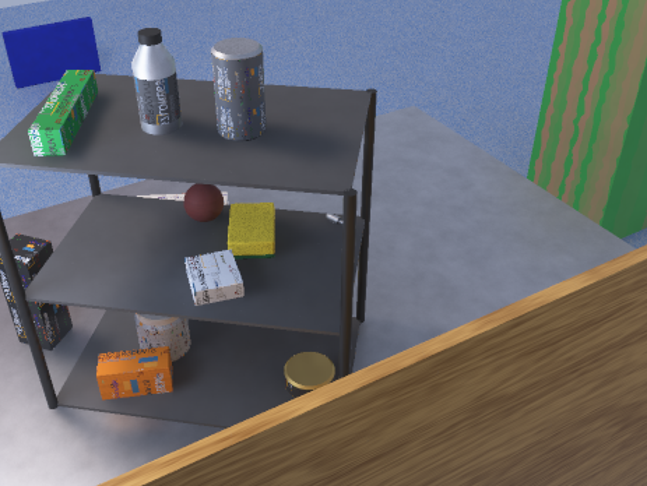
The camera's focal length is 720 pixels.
What's the range from the camera to the box at column 63, row 113? Use m.
about 0.936 m

What's the range from the camera to the sponge at column 252, row 231? Use m.
about 1.132 m

What's the range from the camera to the can at column 308, row 373? Use m.
about 1.201 m

What's the range from the camera to point column 309, row 349? Use m.
about 1.293 m

What's the range from the camera to point column 229, row 236? Use m.
about 1.119 m

What's the range from the camera to point column 220, row 377? Use m.
about 1.238 m

Range to point column 336, row 270? Use m.
about 1.107 m

is point column 94, row 306 further away than 2 m from cam
(Y/N)
N

